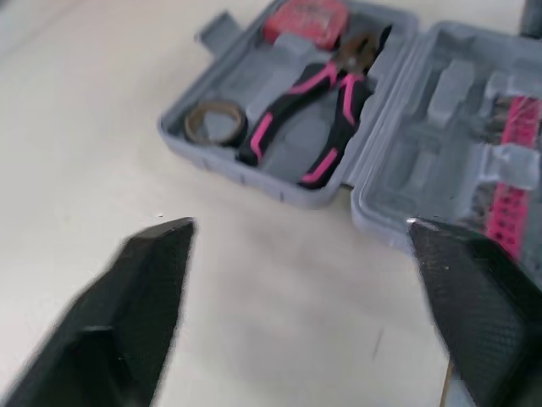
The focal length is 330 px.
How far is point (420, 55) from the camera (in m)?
0.239
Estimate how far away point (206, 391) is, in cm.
14.3
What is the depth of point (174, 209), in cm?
19.4
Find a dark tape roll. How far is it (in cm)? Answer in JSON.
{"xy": [195, 116], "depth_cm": 22.1}
